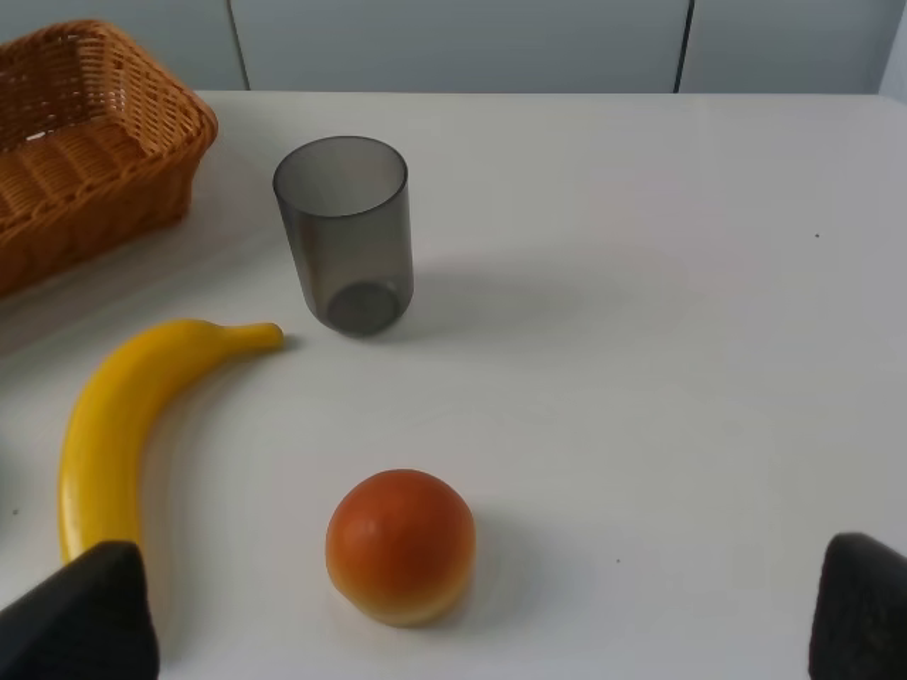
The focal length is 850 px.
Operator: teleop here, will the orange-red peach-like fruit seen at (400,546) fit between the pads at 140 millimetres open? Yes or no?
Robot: yes
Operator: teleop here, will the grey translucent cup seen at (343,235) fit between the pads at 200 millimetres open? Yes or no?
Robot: yes
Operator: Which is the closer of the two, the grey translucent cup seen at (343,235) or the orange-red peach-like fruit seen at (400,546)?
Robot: the orange-red peach-like fruit
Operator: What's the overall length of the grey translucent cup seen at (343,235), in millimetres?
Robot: 111 millimetres
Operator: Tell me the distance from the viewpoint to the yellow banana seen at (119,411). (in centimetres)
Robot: 41.0 centimetres
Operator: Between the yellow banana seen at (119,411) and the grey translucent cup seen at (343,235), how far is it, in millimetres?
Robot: 138 millimetres
